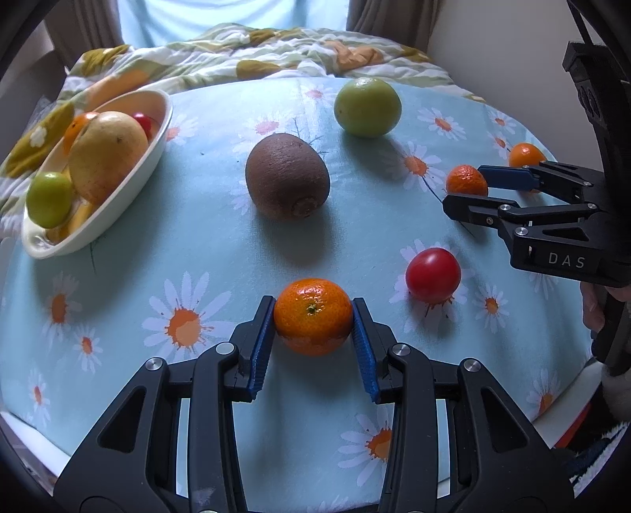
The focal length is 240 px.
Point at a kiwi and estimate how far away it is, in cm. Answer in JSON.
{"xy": [288, 180], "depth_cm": 12.9}
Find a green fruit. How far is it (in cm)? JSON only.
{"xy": [366, 107], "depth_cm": 16.3}
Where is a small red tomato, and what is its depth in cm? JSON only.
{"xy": [432, 275], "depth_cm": 11.8}
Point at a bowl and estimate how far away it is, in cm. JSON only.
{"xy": [154, 104], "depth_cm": 17.7}
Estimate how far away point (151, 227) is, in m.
0.146
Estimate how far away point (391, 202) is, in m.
0.167
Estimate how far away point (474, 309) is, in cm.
13.4
